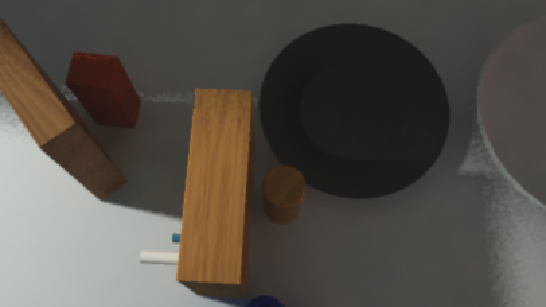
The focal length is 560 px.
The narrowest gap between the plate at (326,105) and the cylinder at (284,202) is 8 mm.
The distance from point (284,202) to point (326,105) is 131 mm.
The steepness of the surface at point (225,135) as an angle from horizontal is 0 deg.
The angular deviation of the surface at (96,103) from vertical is 0 deg.
